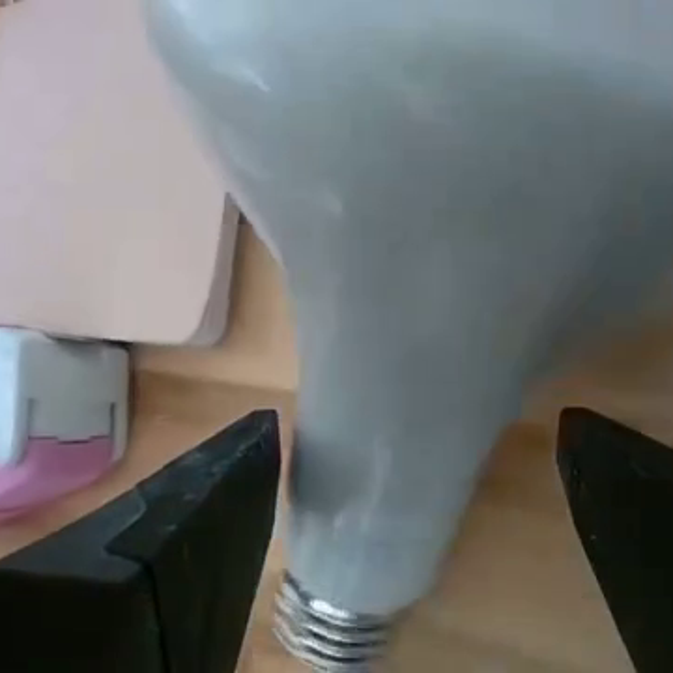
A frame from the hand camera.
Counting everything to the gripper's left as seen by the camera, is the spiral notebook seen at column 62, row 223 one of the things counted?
yes
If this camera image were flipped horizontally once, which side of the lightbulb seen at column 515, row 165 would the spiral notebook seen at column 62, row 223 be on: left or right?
right
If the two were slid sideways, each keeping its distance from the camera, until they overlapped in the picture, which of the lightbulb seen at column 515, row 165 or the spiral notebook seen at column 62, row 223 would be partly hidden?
the spiral notebook
